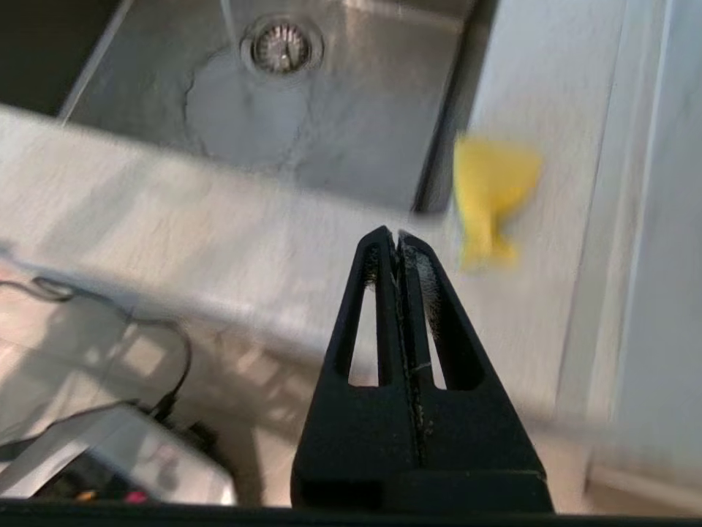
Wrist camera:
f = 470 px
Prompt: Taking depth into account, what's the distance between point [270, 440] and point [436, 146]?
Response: 0.811 meters

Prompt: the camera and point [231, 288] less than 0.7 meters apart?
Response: Yes

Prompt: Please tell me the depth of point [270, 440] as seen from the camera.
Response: 1.104 meters

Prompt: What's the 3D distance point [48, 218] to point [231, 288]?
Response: 0.151 meters

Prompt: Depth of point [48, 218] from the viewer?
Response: 0.343 meters

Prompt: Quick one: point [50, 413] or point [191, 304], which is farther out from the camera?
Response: Point [50, 413]

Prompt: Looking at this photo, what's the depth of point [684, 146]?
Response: 0.277 meters

